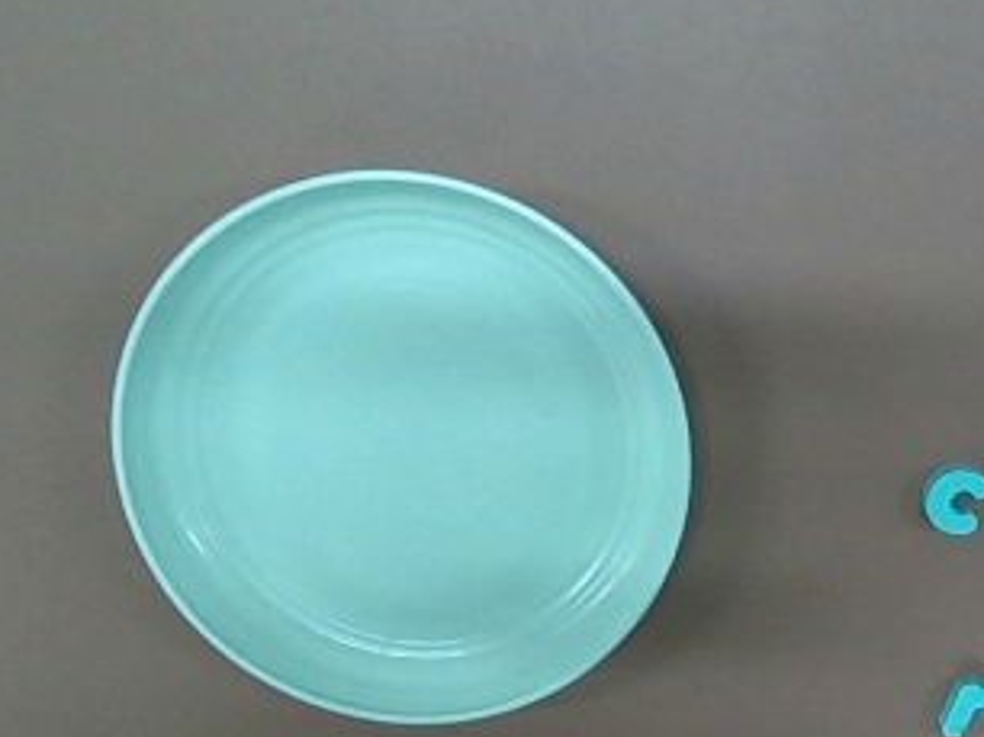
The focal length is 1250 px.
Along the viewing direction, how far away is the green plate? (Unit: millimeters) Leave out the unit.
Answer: 448
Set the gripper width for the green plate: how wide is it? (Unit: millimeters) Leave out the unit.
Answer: 196
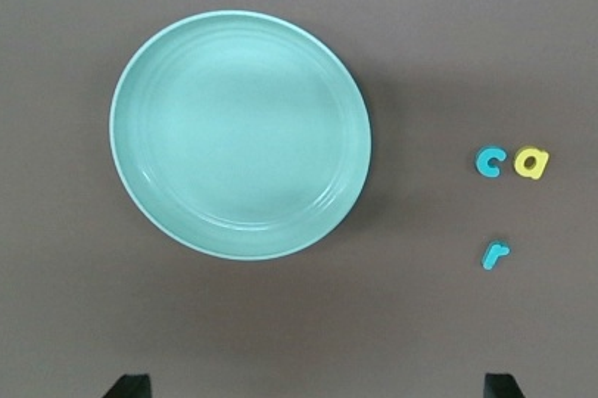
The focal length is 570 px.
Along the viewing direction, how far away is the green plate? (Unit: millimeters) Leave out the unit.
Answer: 451
